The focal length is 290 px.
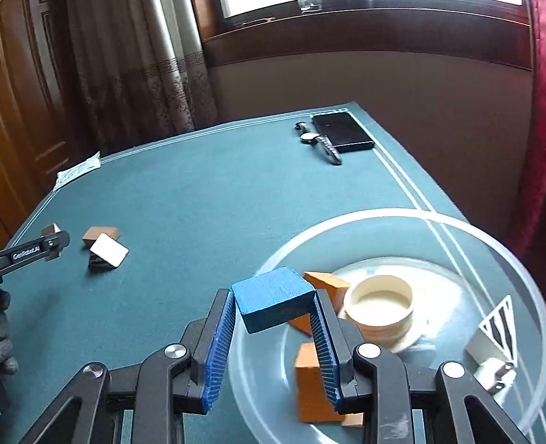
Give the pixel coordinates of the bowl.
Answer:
(519, 271)

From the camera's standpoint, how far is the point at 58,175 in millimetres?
615

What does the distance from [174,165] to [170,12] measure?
692 millimetres

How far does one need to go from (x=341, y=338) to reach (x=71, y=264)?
0.38 metres

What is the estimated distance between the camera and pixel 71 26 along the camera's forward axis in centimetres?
75.4

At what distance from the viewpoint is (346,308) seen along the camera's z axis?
181 millimetres

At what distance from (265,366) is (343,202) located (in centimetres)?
20.6

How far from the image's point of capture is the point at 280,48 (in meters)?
0.73

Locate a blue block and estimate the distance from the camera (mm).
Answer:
(273, 299), 114 mm

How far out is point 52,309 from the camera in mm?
255

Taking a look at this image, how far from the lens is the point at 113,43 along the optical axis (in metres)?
0.82

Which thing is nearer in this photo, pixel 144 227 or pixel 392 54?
pixel 144 227

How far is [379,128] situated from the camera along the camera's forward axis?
0.47 meters

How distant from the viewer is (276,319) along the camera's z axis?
0.379ft

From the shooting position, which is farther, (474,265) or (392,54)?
(392,54)

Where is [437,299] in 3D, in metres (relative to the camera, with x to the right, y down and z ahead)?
(0.132, 0.062, 0.196)

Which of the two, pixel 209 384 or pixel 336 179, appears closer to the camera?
pixel 209 384

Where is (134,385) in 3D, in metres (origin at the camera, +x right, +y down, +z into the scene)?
(-0.040, 0.047, 0.065)

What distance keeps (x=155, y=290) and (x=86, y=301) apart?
3.77 inches
